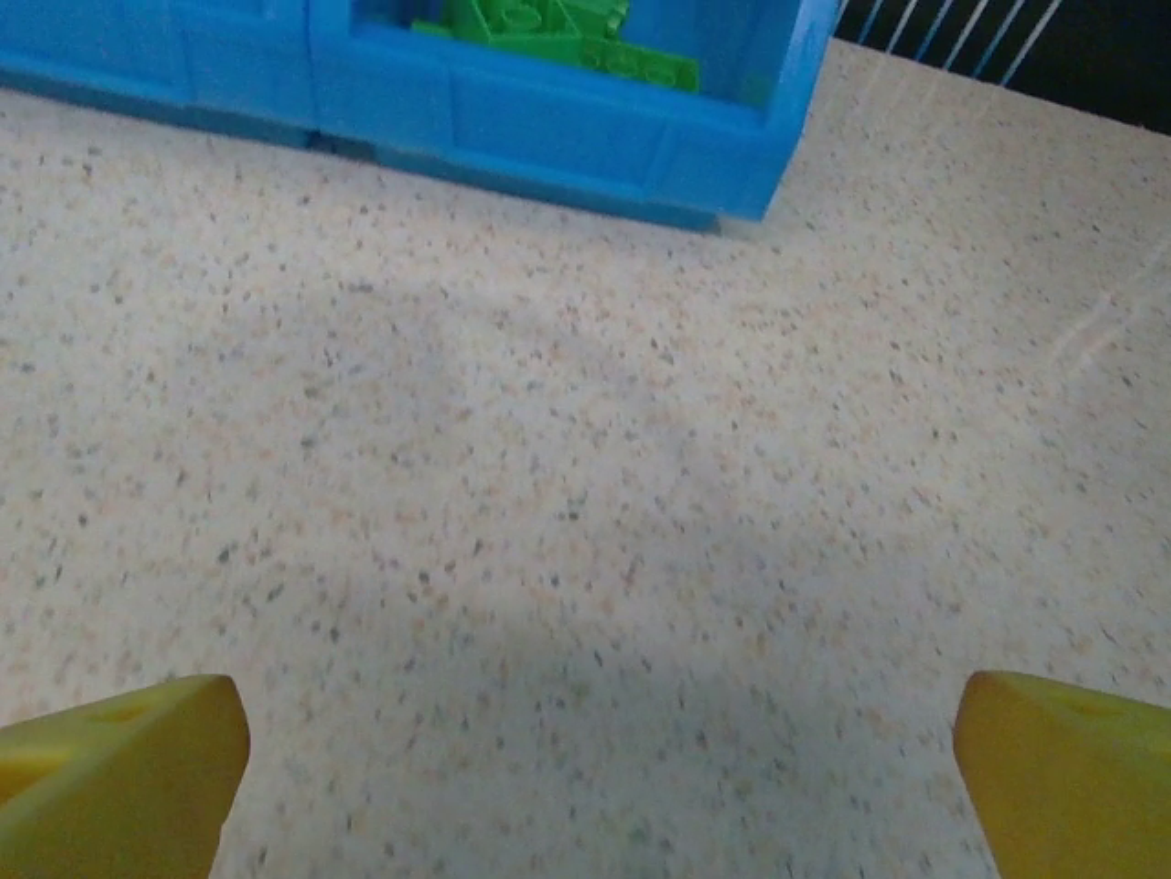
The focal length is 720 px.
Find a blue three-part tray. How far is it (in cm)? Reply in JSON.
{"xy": [571, 114], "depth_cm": 21.4}
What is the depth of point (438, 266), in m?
0.242
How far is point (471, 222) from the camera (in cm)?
25.7
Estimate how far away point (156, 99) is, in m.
0.230
